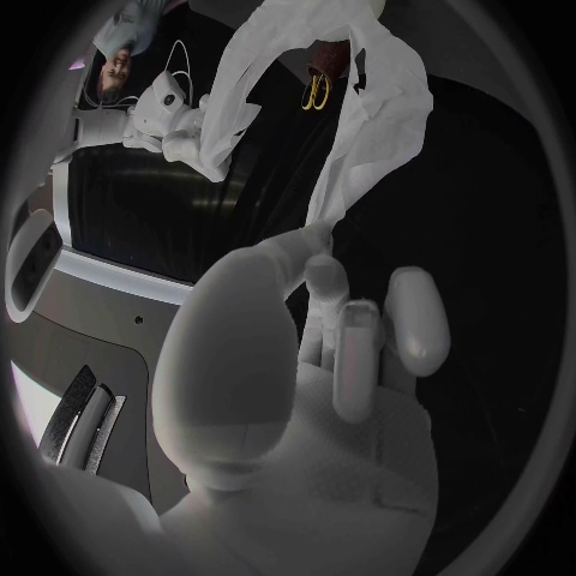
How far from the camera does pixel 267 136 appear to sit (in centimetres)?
100.1

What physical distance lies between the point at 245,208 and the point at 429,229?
3.964 ft

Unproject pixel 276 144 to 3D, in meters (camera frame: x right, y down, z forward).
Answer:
(-0.098, -0.873, 1.053)

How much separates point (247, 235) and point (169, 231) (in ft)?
2.163

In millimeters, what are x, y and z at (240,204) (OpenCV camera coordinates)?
(-391, -536, 1205)

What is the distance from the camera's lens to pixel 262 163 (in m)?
1.107

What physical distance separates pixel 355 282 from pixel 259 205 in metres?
0.994

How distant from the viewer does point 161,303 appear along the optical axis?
1.147 meters

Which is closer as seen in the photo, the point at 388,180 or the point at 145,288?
the point at 388,180

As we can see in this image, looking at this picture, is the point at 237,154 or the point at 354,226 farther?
the point at 237,154

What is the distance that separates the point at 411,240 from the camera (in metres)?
0.396

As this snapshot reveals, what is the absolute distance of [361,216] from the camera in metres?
0.538

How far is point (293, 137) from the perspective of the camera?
0.974 metres

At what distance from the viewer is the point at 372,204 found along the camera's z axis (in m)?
0.507

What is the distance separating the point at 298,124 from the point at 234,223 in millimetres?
788

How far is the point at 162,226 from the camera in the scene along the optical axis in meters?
1.029

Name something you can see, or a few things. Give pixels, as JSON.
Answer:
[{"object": "mask", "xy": [375, 112]}]
